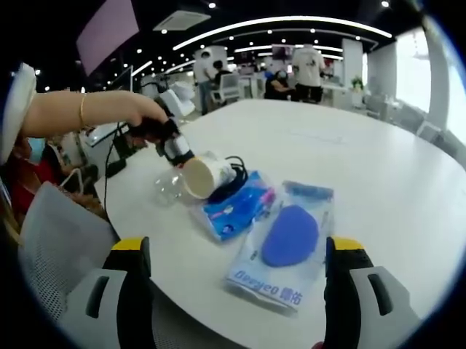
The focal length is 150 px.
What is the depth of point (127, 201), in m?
0.313
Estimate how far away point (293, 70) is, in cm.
213.3
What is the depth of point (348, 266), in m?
0.058
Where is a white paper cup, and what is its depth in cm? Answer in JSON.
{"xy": [207, 171], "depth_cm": 25.4}
